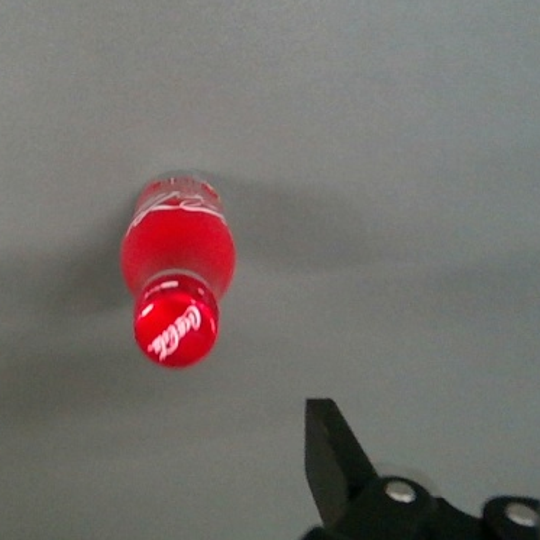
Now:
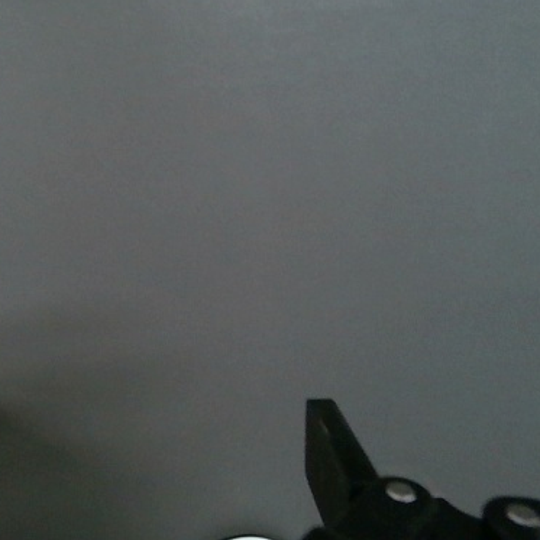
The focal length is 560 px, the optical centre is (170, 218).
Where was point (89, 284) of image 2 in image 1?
[149, 397]
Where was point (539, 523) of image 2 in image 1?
on the gripper
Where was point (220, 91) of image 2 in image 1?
[370, 76]
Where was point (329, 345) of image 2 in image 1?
[532, 475]
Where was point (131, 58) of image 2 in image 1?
[214, 24]
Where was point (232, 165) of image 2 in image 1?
[386, 201]
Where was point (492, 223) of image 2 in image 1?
out of view
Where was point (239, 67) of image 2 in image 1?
[403, 32]
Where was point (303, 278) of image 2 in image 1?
[495, 376]
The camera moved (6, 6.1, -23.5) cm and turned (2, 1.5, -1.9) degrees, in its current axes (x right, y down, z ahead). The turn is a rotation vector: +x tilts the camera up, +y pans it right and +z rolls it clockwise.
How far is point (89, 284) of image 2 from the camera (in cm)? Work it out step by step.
In image 1: (149, 397)
Lens distortion: small
Without the rotation = (149, 397) rotated by (-2, -1.5, 1.9) degrees = (128, 418)
Parallax in y = 418 − 284 = 134 px
Pixels from centre = 418 − 218 = 200 px
Depth = (focal length × move down − pixels from centre × move ahead) / parallax = (560 × 6.1 − 200 × (-23.5)) / 134 = (3416 − (-4700)) / 134 = 8116 / 134 = 60.6 cm
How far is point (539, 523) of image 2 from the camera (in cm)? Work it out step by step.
In image 1: it moves with the camera, so can't triangulate
Estimated depth ≈ 8.4 cm
